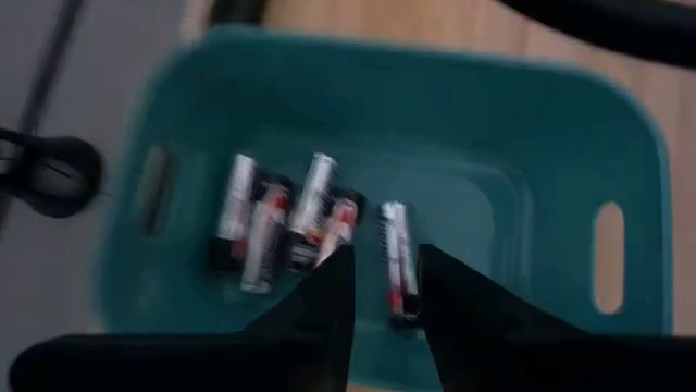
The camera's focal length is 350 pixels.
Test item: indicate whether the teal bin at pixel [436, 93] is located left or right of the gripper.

To center on the teal bin at pixel [436, 93], the arm must translate right.

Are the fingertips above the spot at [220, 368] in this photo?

Yes.

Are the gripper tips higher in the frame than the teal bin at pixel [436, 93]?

No.

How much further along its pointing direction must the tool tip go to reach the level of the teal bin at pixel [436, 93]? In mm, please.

The approach depth from the fingertips to the teal bin at pixel [436, 93] is about 34 mm.

